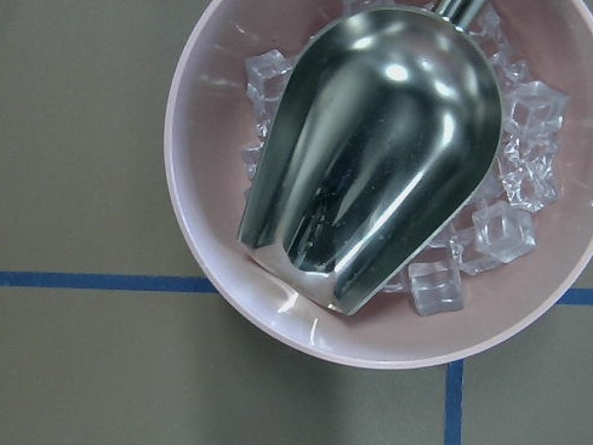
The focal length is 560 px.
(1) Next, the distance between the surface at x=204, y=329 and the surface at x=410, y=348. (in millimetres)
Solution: Approximately 150 mm
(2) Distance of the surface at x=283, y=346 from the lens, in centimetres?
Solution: Approximately 35.4 cm
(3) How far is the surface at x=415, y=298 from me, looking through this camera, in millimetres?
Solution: Approximately 291 mm
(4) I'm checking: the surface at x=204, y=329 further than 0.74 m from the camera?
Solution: No
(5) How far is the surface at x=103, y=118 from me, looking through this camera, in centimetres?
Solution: Approximately 36.7 cm
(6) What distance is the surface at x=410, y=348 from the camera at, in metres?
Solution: Approximately 0.262 m
